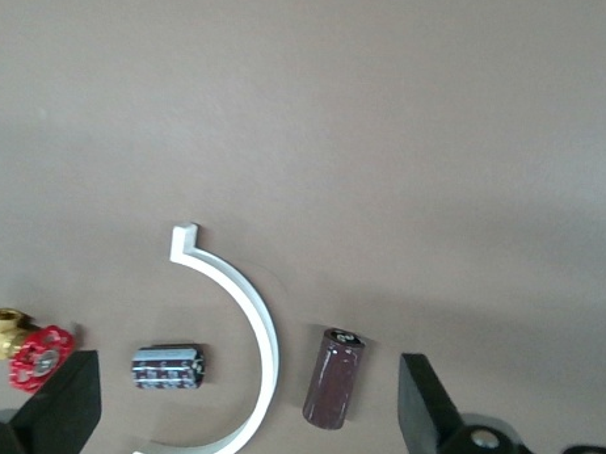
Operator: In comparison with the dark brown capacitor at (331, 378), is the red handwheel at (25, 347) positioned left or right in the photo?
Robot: left
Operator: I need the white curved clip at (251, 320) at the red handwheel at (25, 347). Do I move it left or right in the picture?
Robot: left
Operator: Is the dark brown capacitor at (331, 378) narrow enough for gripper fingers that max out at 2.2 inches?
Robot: yes
